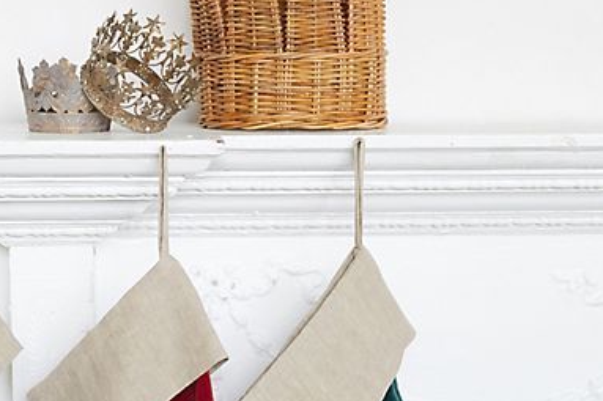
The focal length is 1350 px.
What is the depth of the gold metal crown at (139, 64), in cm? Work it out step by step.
Edges: (133, 11), (133, 131)
True size ≈ 10.2 cm
Apparent size = 131 - 11 = 120 px
Depth = focal length * true size / apparent size = 1350 * 10.2 / 120 = 114.7 cm
